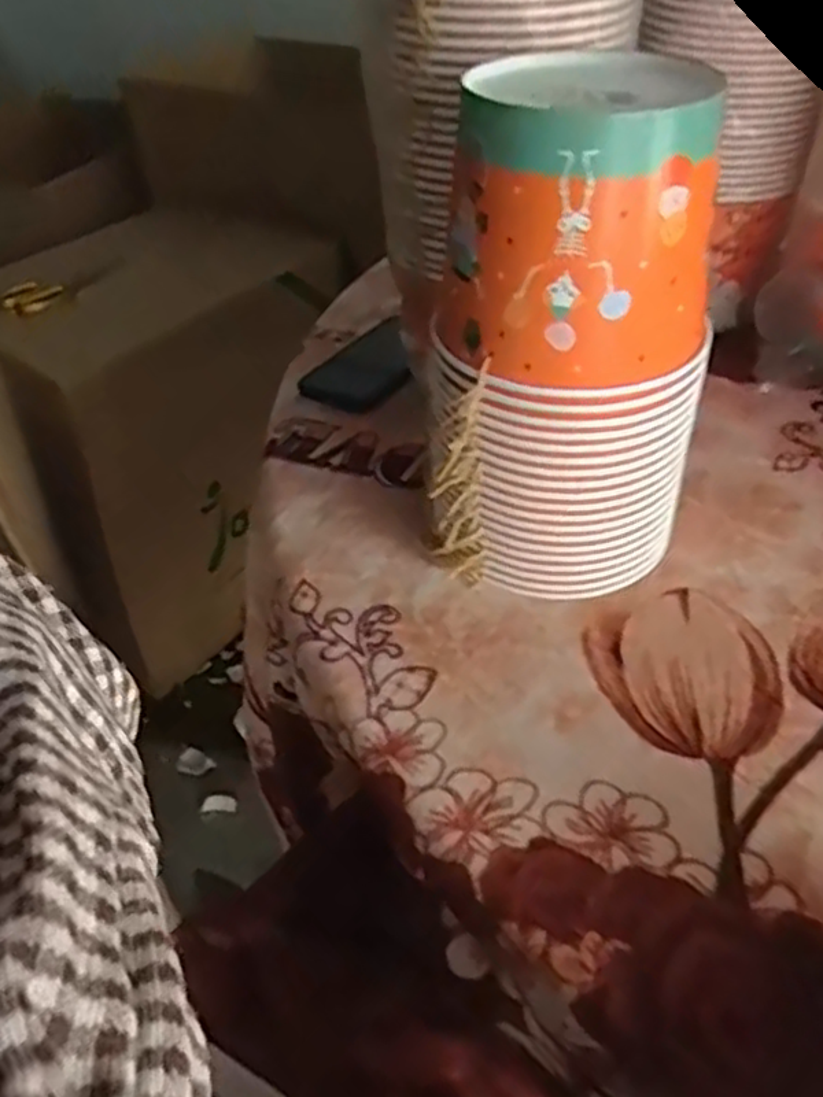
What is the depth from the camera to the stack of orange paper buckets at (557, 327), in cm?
50.9
